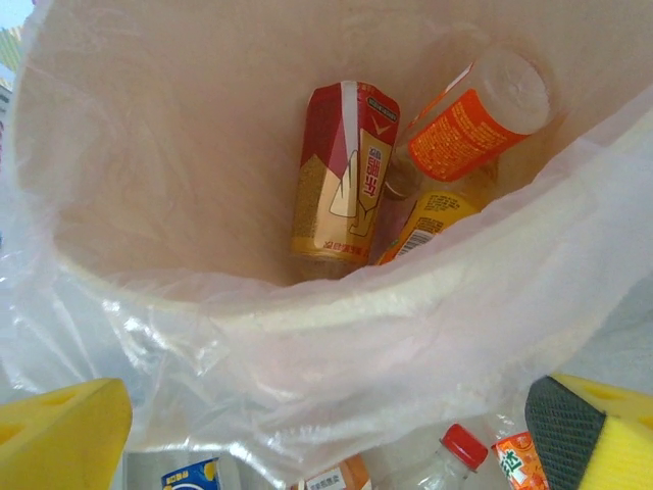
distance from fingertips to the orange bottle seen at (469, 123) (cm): 21
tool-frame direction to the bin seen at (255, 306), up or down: up
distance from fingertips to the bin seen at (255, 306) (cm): 3
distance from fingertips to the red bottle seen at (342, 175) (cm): 22
